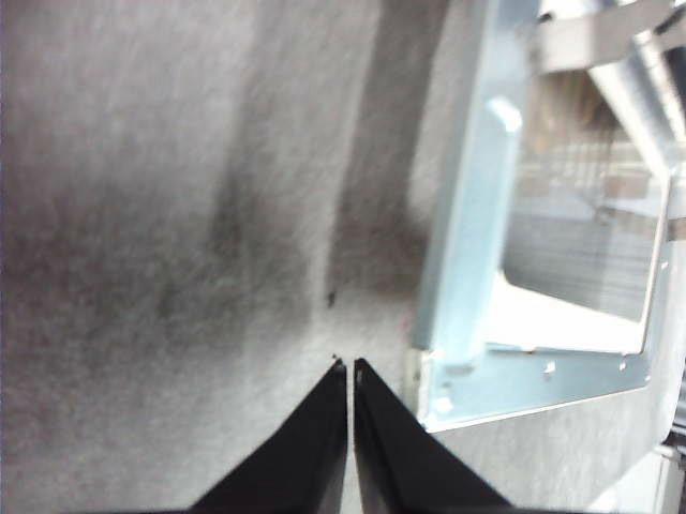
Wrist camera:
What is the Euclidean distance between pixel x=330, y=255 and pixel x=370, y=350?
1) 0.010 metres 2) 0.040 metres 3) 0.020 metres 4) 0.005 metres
2
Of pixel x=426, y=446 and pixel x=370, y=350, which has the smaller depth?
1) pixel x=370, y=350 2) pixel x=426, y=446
2
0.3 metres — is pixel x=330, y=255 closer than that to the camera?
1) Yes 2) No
1
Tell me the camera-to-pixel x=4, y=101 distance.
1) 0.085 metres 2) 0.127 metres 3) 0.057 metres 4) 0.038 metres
1
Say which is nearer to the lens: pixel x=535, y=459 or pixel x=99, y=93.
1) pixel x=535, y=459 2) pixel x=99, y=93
2
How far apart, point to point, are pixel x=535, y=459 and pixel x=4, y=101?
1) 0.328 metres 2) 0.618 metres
1
